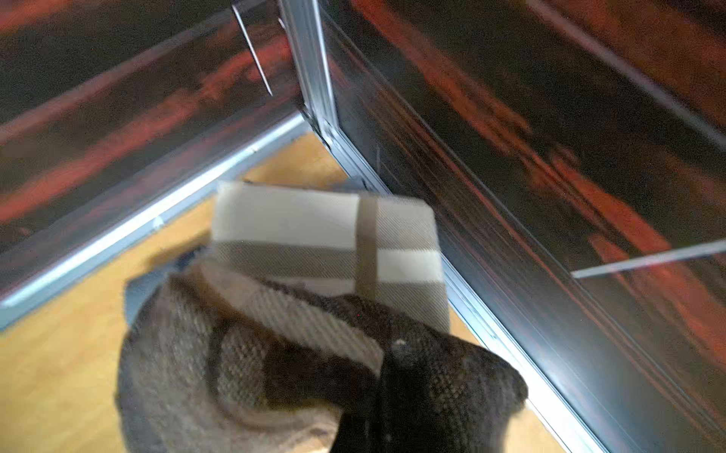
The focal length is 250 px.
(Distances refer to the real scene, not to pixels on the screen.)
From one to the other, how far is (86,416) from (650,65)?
517 mm

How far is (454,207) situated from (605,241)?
0.131 m

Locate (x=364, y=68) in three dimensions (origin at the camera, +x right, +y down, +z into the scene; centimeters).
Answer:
(0.0, -14.9, 25.8)

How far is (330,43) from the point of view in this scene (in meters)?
0.291

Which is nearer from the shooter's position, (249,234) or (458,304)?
(249,234)

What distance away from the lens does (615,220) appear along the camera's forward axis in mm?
134

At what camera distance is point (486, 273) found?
0.954 ft

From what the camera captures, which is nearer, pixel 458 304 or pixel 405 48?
pixel 405 48

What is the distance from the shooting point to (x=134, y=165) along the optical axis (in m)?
0.314

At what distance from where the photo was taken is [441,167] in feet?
0.792

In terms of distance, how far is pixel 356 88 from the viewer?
30.1 cm

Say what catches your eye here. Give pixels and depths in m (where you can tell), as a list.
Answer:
- brown plaid scarf (235,353)
- folded beige plaid cloth (326,244): 0.264 m

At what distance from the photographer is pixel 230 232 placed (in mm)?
252

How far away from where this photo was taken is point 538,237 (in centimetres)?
18.7

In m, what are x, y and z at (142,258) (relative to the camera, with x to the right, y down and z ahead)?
(-0.295, 0.041, 0.336)

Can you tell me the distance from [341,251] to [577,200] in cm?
19.2

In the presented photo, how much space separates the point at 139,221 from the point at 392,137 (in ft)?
1.199

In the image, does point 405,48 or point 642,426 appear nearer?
point 405,48
